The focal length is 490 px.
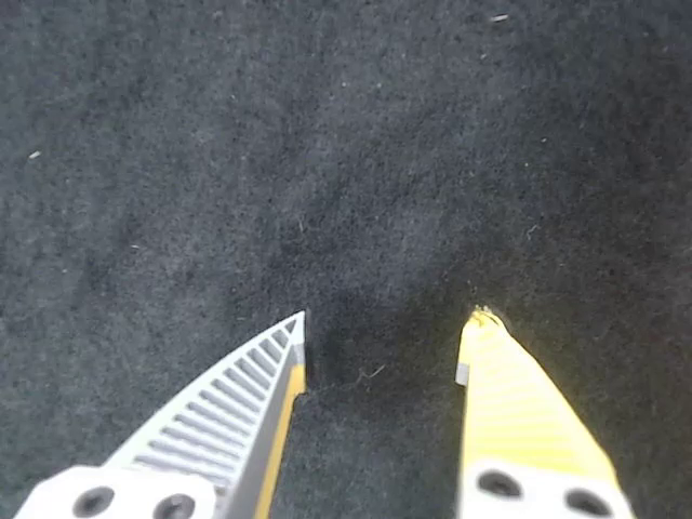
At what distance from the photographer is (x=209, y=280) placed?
13.3cm

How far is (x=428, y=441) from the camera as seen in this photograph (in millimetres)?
137

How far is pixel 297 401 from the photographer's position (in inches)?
5.36

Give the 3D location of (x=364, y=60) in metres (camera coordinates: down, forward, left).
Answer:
(-0.049, 0.125, -0.008)

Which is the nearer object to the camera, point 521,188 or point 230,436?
point 230,436

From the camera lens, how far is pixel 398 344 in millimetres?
134

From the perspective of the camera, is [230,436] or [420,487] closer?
[230,436]

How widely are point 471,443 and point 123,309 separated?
9.6cm

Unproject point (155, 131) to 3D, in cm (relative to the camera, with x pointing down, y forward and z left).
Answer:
(-3.2, 12.9, 4.7)

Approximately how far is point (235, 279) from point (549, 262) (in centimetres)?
8.4

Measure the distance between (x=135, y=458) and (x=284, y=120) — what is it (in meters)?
0.09

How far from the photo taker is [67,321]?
13.6 cm

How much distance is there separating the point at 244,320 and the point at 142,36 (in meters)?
0.08

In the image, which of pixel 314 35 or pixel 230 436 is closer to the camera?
pixel 230 436

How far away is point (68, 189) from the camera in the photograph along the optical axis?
13.1 cm

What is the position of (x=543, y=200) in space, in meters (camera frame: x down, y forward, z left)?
(-0.014, 0.128, -0.054)

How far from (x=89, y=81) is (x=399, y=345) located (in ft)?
0.35

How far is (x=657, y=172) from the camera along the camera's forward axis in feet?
0.41

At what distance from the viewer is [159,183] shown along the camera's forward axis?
0.428 ft

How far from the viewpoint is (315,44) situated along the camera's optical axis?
0.12 m

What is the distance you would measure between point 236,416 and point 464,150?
8.5 cm
